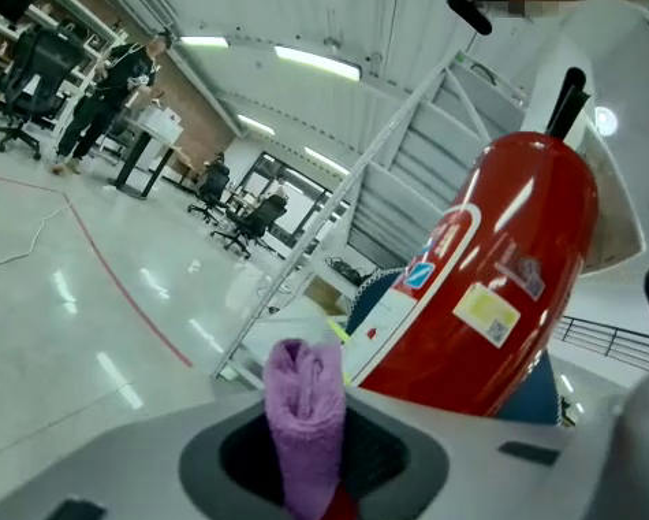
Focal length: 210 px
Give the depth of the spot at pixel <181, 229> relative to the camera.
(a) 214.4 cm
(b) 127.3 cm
(a)
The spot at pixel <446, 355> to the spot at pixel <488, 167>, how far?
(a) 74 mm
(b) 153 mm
(b)
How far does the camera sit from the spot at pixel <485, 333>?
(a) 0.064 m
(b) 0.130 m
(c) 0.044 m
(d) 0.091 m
(d)
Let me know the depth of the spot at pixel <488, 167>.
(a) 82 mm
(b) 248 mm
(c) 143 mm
(c)
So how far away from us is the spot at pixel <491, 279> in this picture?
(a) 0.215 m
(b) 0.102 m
(b)
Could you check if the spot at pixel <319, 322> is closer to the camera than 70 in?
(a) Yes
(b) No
(a)
